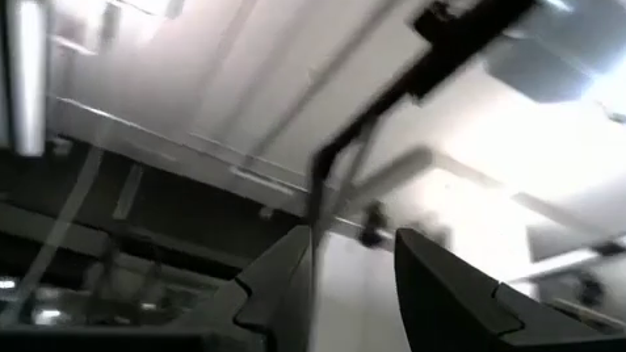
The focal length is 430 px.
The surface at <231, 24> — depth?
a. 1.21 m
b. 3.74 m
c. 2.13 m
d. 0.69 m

c. 2.13 m

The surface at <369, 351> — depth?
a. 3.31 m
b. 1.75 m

a. 3.31 m

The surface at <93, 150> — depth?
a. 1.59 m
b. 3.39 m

b. 3.39 m

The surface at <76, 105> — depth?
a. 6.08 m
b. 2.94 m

b. 2.94 m

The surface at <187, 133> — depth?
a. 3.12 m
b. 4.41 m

a. 3.12 m

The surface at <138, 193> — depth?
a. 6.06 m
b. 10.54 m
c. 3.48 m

c. 3.48 m

